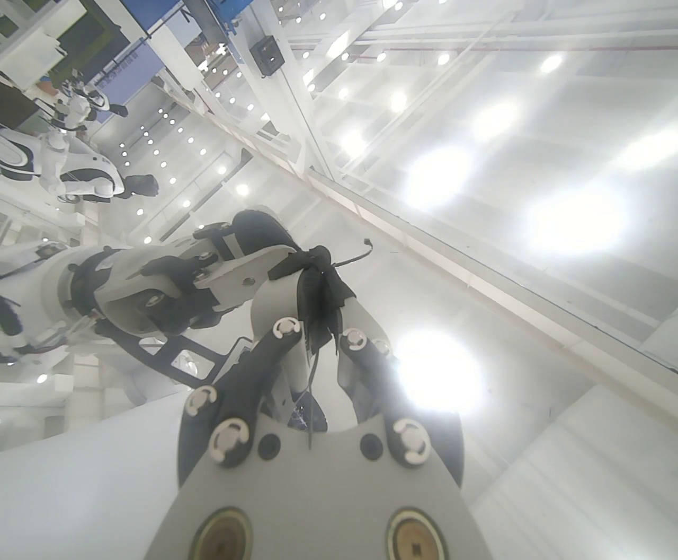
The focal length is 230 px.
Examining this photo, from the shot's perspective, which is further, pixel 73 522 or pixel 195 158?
pixel 195 158

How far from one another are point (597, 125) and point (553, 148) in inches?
16.06

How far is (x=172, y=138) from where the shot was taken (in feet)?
19.662

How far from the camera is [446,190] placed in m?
3.611

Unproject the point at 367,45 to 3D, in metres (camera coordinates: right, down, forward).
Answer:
(0.881, -4.981, 5.070)

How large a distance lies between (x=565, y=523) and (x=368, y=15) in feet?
26.943

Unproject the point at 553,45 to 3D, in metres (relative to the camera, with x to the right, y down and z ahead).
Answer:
(3.124, -3.181, 3.243)

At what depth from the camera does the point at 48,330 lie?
159mm

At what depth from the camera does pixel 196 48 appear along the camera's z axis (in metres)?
4.605

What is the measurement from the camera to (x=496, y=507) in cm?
265.0

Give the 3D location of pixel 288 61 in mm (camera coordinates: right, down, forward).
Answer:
(-652, -3727, 4072)

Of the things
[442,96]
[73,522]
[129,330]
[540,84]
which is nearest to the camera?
[129,330]

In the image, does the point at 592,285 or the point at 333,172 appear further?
the point at 333,172

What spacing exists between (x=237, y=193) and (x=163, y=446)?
19.971 ft

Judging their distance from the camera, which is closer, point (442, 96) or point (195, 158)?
point (442, 96)

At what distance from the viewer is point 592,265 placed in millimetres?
2550

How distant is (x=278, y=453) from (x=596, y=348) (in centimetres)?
360.2

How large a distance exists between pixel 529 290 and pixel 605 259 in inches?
29.47

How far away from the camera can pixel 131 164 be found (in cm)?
602.2

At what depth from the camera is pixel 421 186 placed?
3.853m

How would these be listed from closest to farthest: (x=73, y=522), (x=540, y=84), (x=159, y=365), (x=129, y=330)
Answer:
(x=129, y=330)
(x=159, y=365)
(x=73, y=522)
(x=540, y=84)

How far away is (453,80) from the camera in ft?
13.064

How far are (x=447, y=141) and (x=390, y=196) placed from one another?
1.161 m
